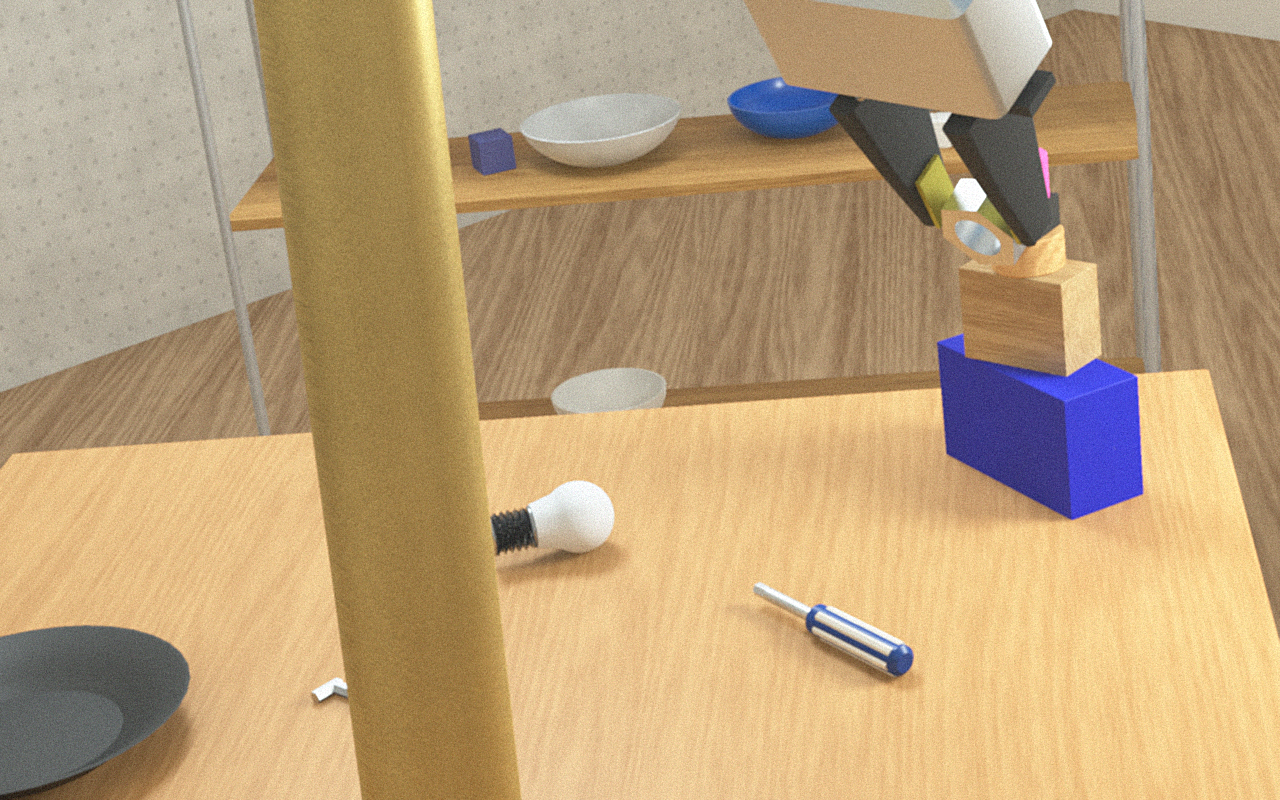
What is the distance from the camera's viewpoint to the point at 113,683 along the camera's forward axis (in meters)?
1.426

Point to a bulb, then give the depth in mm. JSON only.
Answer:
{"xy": [556, 521], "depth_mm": 1504}

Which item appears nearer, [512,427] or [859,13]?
[859,13]

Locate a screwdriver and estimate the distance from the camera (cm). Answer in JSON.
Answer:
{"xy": [846, 633], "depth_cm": 136.3}

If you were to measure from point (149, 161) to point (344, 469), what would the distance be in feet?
11.019

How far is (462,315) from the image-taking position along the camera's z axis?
80.5 centimetres

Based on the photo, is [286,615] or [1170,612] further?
[286,615]

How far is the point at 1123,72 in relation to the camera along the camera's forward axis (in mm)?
2658

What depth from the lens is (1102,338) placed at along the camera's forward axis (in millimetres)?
3673

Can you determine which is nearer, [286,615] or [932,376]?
[286,615]

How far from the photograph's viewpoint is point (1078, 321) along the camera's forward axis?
1489 millimetres

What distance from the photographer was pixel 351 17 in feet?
2.471

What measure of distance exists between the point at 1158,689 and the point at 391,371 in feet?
2.064

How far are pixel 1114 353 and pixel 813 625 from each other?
2.311 m

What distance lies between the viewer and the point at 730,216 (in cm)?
436.3

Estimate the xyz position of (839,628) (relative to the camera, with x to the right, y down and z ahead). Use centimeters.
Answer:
(10.5, 12.0, 136.8)

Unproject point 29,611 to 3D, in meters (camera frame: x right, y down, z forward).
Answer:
(-0.361, 0.125, 1.542)

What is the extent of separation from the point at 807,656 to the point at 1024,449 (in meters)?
0.218

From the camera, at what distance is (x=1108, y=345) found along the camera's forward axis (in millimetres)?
3647
